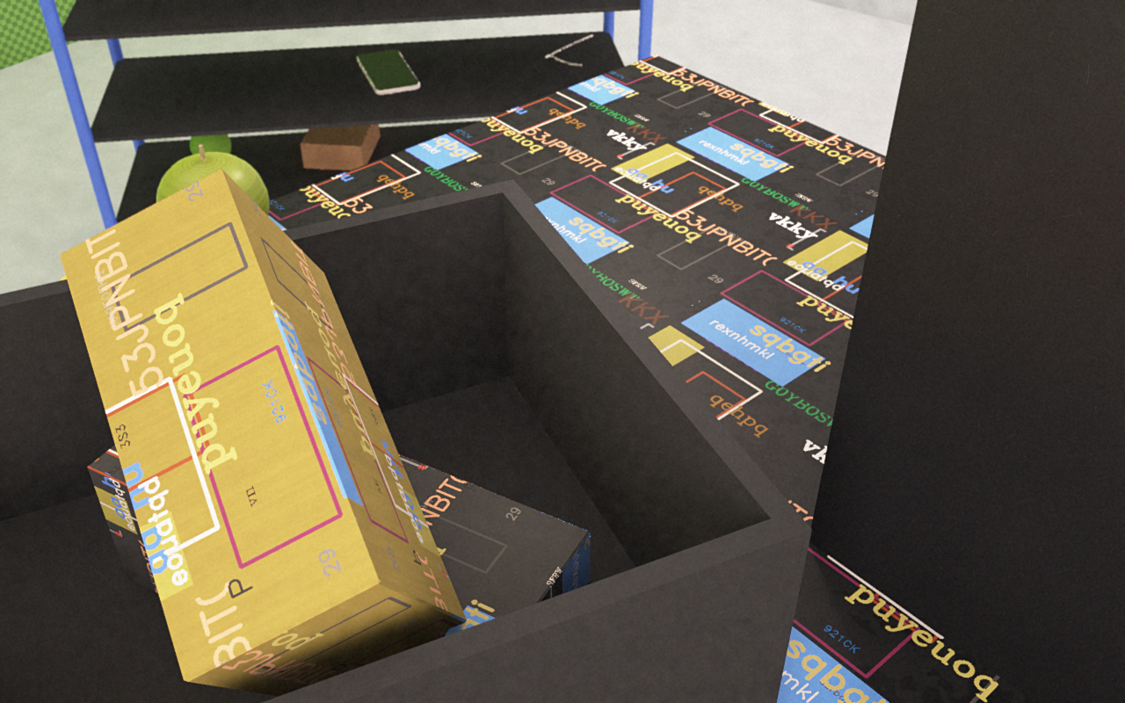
- Nearer to camera: point x=846, y=365, or point x=526, y=699?
= point x=526, y=699
- Is the box seen at x=253, y=448 farther from the camera than point x=504, y=366?
= No
- Along the viewing direction, how far away is point x=483, y=233? (Unit: cm) Number only.
= 56.5
- Point x=235, y=512 and point x=432, y=282: which is further from the camera?
= point x=432, y=282
- How far into the scene is point x=352, y=696, counting from the camera? (Unit: cm) Number only.
= 32.8
